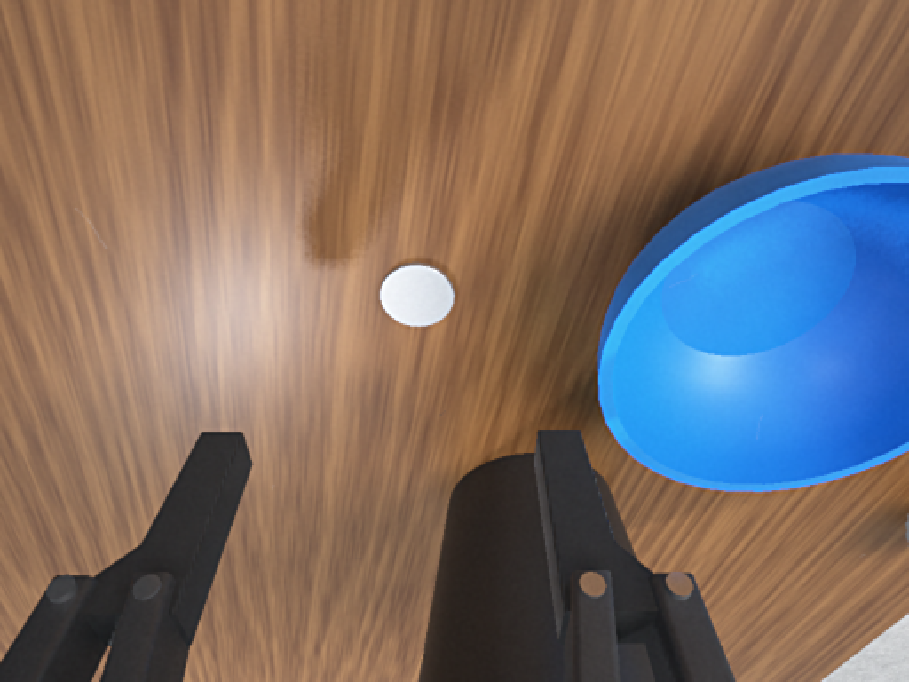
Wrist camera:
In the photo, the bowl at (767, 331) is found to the right of the gripper.
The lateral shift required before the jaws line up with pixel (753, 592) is 14 centimetres to the right.
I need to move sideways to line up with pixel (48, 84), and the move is 7 centimetres to the left.
